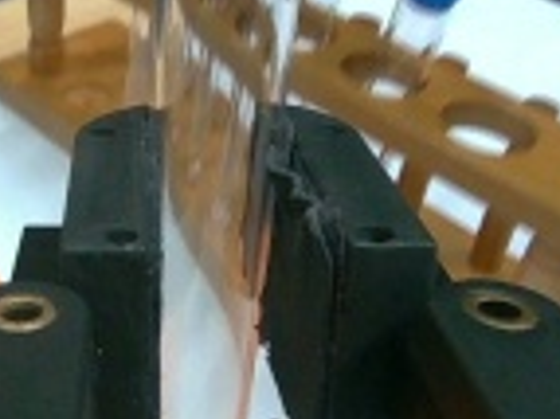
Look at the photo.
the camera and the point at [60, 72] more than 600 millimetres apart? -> No
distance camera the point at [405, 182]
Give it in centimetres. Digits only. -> 28
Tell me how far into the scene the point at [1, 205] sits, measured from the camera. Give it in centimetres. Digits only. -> 29
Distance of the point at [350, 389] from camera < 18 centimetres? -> Yes
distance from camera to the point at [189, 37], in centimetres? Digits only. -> 7
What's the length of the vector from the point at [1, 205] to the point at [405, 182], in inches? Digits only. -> 5
